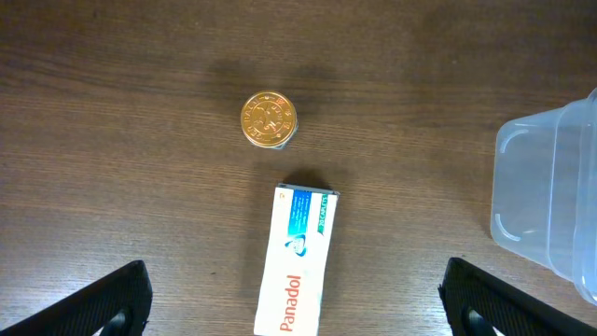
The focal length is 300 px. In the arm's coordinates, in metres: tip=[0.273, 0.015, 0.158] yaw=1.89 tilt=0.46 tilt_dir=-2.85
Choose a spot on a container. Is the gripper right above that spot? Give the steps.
Container: at (544, 203)
Spot straight below the gripper: (295, 214)
Error right in the picture ≈ 0.162 m
Error up in the picture ≈ 0.014 m
Picture right, in the arm's axes = (cos(yaw), sin(yaw)) = (cos(1.89), sin(1.89)) = (-0.314, 0.949)
Picture up, in the arm's axes = (-sin(yaw), cos(yaw)) = (-0.949, -0.314)
Move = error right · picture right + error up · picture up = 0.162 · (-0.314, 0.949) + 0.014 · (-0.949, -0.314) = (-0.064, 0.149) m
Goal = tip + move = (0.273, 0.015) + (-0.064, 0.149) = (0.209, 0.164) m
Length of the move = √((-0.064)² + 0.149²) = 0.162 m
Lined up (within 0.02 m)? 0.162 ≥ 0.02, so no
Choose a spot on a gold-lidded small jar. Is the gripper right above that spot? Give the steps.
Gold-lidded small jar: at (268, 115)
Spot straight below the gripper: (295, 214)
Error right in the picture ≈ -0.020 m
Error up in the picture ≈ 0.072 m
Picture right, in the arm's axes = (cos(yaw), sin(yaw)) = (cos(1.89), sin(1.89)) = (-0.314, 0.949)
Picture up, in the arm's axes = (-sin(yaw), cos(yaw)) = (-0.949, -0.314)
Move = error right · picture right + error up · picture up = -0.020 · (-0.314, 0.949) + 0.072 · (-0.949, -0.314) = (-0.062, -0.042) m
Goal = tip + move = (0.273, 0.015) + (-0.062, -0.042) = (0.211, -0.027) m
Length of the move = √((-0.062)² + (-0.042)²) = 0.075 m
Lined up (within 0.02 m)? 0.075 ≥ 0.02, so no
